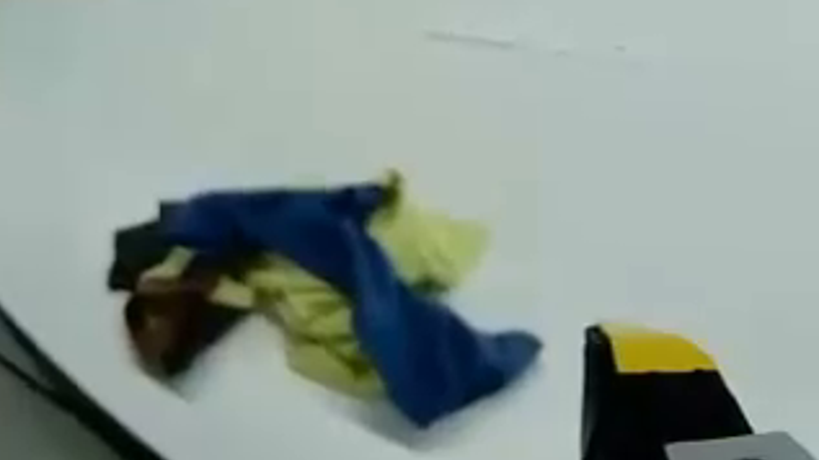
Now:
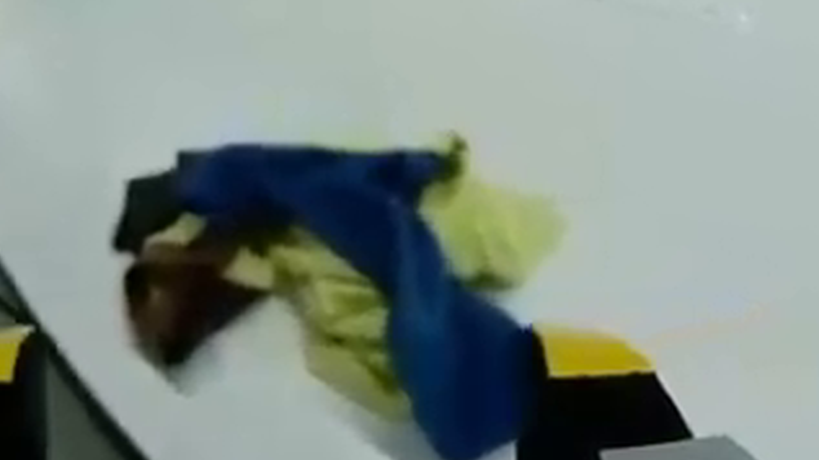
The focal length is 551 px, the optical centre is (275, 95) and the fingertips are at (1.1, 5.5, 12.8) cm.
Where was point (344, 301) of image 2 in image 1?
[315, 306]
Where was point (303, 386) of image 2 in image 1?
[287, 380]
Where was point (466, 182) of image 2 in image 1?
[404, 208]
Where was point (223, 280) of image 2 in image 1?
[210, 303]
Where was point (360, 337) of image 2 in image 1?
[331, 334]
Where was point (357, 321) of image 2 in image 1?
[328, 321]
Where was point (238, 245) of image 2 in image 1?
[219, 274]
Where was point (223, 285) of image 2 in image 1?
[211, 307]
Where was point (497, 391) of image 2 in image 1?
[449, 367]
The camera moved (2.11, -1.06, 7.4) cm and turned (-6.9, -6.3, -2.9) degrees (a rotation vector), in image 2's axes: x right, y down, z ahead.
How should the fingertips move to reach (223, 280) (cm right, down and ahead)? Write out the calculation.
Same point in image 1: (210, 303)
Lens distortion: too large to triangulate
Depth: about 32.1 cm
Right of the camera: about -3.2 cm
Down from the camera: about 11.3 cm
Offset = (right, down, depth) - fingertips = (-3.2, 11.3, 32.1) - (1.1, 5.5, 12.8) = (-4.3, 5.8, 19.3) cm
Would the fingertips close on that exact spot? no
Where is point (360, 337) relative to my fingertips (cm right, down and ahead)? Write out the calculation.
Same point in image 1: (331, 334)
Lens distortion: significant, but it mostly cancels in the depth
With the camera's turn undone = (331, 334) rotated by (6.9, 6.3, 2.9) degrees = (379, 266)
Shift in y = 266 - 337 = -71 px
Pixels from centre = 266 - 95 = 171 px
Depth = (focal length * move down - pixels from centre * move ahead) / shift = (551 * (-1.06) - 171 * 7.4) / (-71) = (-584.06 - 1265.4) / (-71) = -1849.46 / (-71) = 26.0 cm
Right of the camera: about 4.4 cm
Down from the camera: about 12.4 cm
Offset = (right, down, depth) - fingertips = (4.4, 12.4, 26.0) - (1.1, 5.5, 12.8) = (3.3, 6.9, 13.2) cm
Would the fingertips close on that exact spot? no
